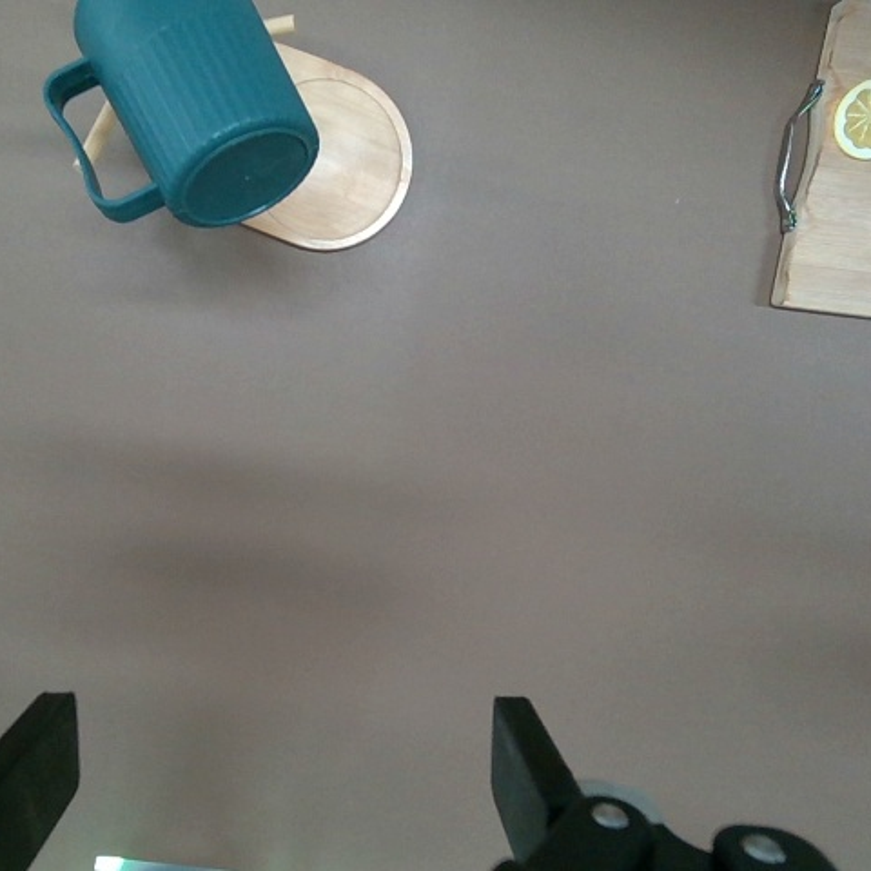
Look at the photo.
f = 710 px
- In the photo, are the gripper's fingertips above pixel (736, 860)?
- yes
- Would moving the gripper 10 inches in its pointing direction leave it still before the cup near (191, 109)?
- no
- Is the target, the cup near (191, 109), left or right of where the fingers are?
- left
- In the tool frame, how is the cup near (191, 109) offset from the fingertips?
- 1.9 inches to the left, 7.3 inches up, 5.4 inches forward
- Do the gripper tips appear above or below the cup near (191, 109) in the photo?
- below
